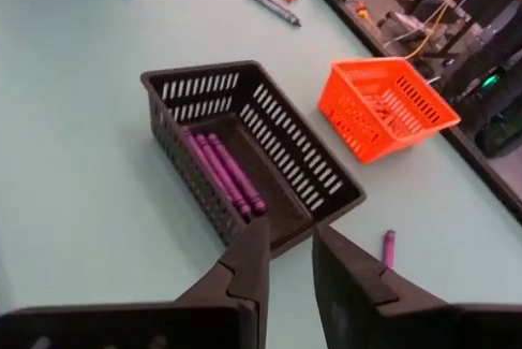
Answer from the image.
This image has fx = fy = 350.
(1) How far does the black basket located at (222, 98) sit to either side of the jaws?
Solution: Roughly 0.047 m left for the black basket.
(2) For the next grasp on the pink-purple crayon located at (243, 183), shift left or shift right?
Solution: It's left for the pink-purple crayon located at (243, 183).
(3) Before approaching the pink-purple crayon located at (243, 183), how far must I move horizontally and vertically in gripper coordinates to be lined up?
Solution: Go 0.027 m left and 0.045 m down.
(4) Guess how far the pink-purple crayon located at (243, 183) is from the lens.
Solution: Estimated at 0.272 m.
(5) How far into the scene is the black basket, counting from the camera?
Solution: Roughly 0.301 m from the viewpoint.
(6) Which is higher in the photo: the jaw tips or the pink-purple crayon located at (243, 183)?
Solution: The pink-purple crayon located at (243, 183) is higher in the photo.
